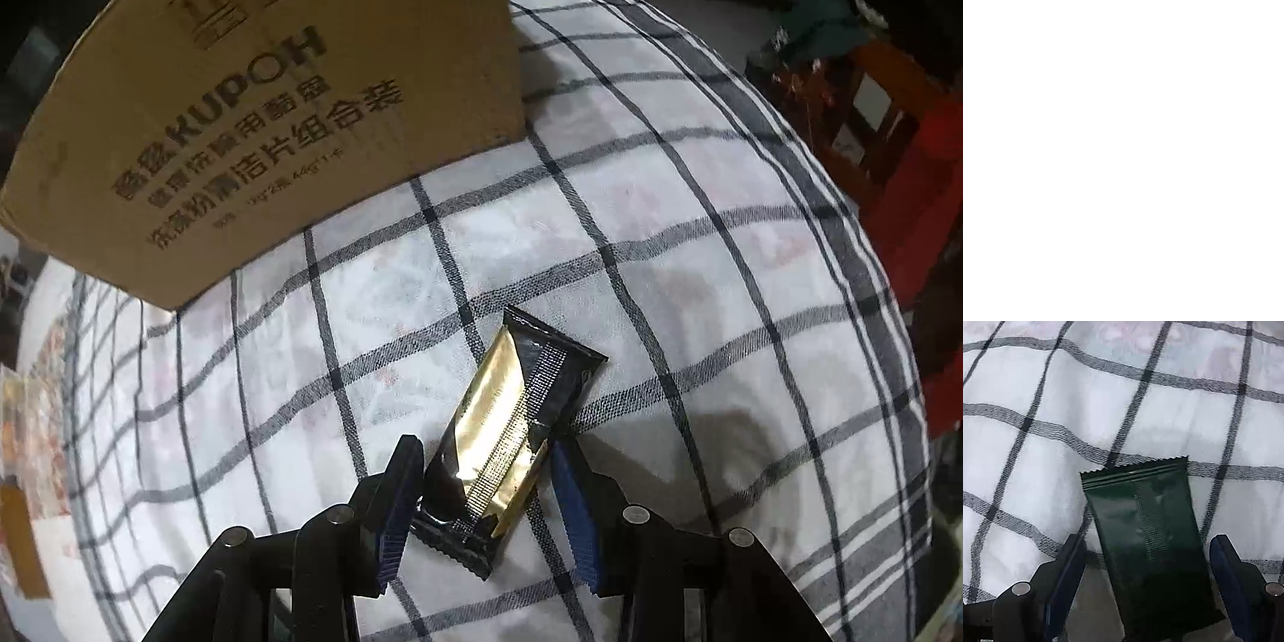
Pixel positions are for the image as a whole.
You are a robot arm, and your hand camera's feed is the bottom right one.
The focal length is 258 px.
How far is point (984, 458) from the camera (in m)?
0.122
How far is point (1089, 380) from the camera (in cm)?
13.6
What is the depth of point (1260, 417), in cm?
14.4
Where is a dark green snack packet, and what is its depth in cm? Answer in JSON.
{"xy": [1152, 549], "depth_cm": 11.5}
